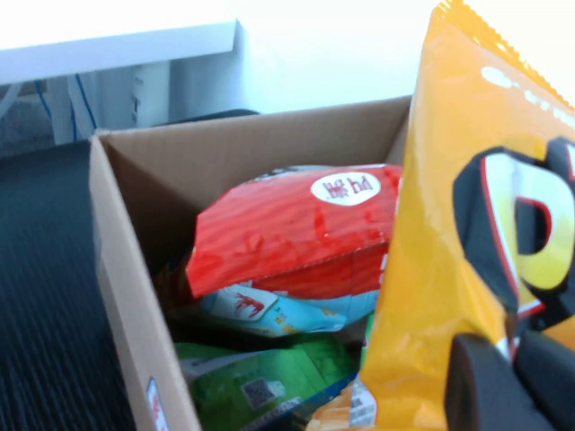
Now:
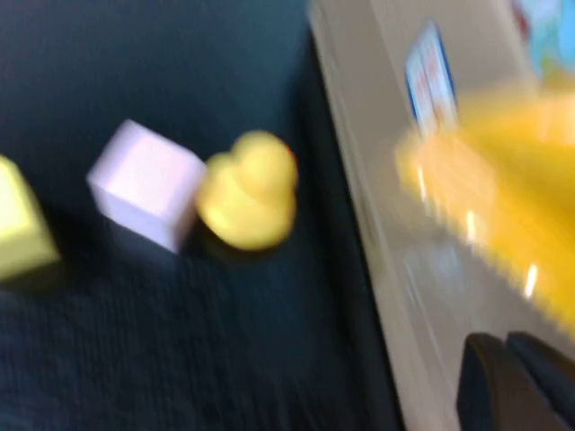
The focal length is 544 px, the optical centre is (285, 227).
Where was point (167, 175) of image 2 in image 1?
out of view
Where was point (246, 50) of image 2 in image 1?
[46, 320]
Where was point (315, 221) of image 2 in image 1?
out of view
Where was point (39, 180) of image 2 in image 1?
out of view
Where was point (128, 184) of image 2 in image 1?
out of view
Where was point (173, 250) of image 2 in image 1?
out of view
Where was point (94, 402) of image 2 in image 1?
out of view
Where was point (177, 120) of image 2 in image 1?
out of view
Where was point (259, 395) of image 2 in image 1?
out of view
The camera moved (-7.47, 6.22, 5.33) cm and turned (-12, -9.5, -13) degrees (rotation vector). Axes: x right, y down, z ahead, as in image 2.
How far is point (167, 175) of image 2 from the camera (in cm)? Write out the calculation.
In image 1: out of view, so can't triangulate
Depth ≈ 26.6 cm
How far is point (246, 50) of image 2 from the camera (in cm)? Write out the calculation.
In image 1: (46, 320)
Lens distortion: small
Corrected for the turn = (46, 320) rotated by (12, 9.5, 13) degrees = (146, 161)
Shift in y = 161 − 50 = 111 px
Pixels from centre = 161 − 227 = -66 px
Depth = (focal length × move down − pixels from centre × move ahead) / shift = (544 × 6.22 − (-66) × 5.33) / 111 = (3383.68 − (-351.78)) / 111 = 3735.46 / 111 = 33.7 cm
